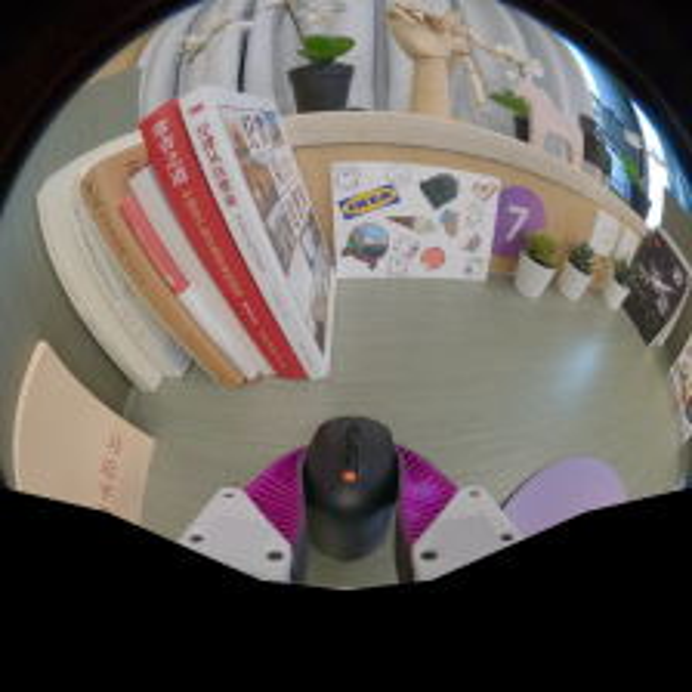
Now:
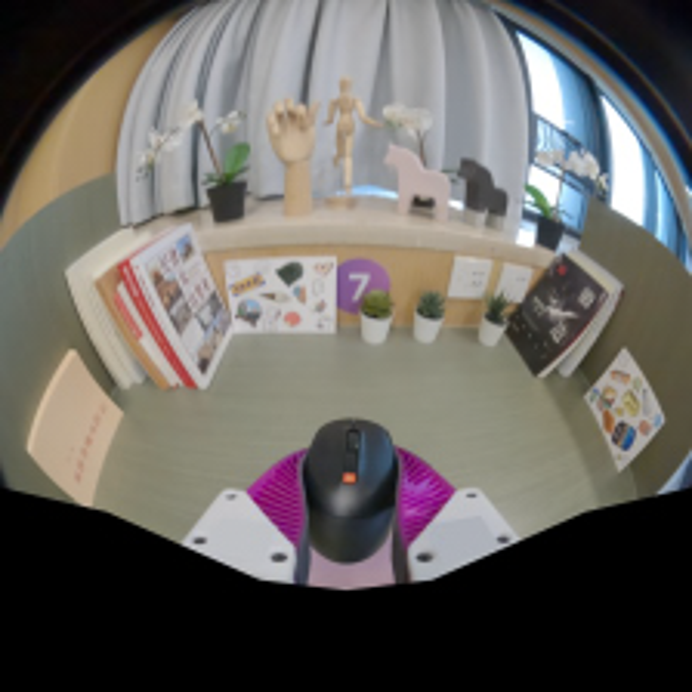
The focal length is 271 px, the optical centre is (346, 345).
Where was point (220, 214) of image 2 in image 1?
[312, 105]
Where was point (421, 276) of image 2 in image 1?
[572, 223]
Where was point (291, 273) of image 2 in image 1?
[442, 191]
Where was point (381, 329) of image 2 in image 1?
[543, 279]
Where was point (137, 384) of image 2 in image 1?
[174, 380]
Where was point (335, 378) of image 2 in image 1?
[519, 346]
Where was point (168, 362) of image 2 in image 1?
[248, 335]
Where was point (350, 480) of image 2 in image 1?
moved
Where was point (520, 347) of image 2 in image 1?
[633, 314]
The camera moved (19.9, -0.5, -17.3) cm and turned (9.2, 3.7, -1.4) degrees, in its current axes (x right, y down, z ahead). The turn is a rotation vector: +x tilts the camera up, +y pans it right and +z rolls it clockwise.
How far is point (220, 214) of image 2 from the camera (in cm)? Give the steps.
Match in image 1: (312, 105)
Lens distortion: too large to triangulate
Depth ≈ 44.4 cm
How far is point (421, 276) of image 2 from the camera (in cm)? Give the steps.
Match in image 1: (572, 223)
Lens distortion: too large to triangulate
Depth ≈ 49.5 cm
